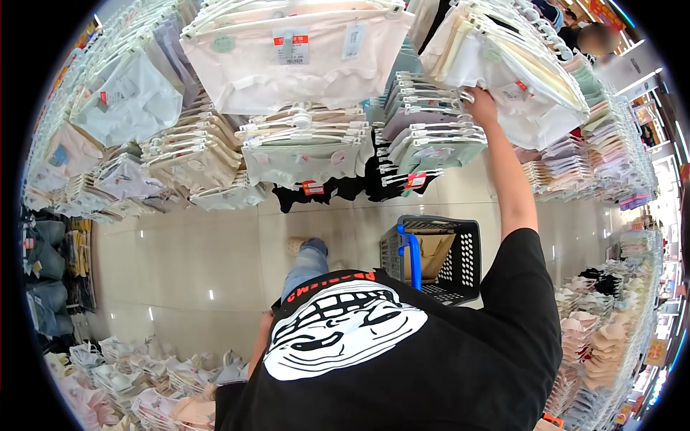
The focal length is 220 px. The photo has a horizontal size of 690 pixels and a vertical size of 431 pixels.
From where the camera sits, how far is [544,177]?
0.95m

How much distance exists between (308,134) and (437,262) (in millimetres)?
1012

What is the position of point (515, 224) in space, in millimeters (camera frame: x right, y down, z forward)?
(237, -9, 277)

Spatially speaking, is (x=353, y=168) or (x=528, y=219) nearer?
(x=528, y=219)

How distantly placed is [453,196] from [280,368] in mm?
1440

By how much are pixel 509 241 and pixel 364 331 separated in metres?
0.24

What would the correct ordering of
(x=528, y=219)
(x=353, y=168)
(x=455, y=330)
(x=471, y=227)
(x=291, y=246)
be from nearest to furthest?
(x=455, y=330) < (x=528, y=219) < (x=353, y=168) < (x=471, y=227) < (x=291, y=246)

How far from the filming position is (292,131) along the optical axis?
439 mm

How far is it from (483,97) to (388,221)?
44.03 inches

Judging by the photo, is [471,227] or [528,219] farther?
[471,227]

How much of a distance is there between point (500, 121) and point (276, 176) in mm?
654

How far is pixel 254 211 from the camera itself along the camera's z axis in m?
1.31

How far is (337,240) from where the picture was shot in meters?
1.37

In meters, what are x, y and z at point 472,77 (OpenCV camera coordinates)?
(0.219, -0.296, 0.312)

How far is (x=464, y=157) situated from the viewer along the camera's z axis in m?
0.64

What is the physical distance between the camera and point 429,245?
1.09 meters

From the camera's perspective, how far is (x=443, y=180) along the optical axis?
4.618 ft

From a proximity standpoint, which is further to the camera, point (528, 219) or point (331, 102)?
point (331, 102)

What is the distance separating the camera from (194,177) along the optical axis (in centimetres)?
56.8

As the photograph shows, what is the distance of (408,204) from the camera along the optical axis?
1586 millimetres

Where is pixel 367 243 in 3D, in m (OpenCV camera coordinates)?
(0.054, 0.082, 1.394)

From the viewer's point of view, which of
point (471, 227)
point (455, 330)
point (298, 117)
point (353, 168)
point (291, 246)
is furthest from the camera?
point (291, 246)

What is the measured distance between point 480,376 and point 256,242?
4.501ft
